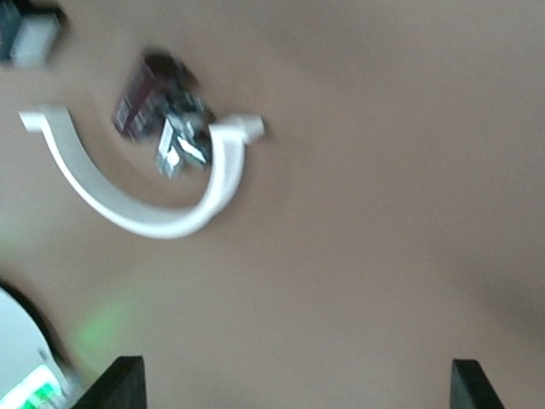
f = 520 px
How far is the white curved clip from my fingertips? Reply in plain English. -> From the fingertips, the distance to the white curved clip comes to 0.270 m.
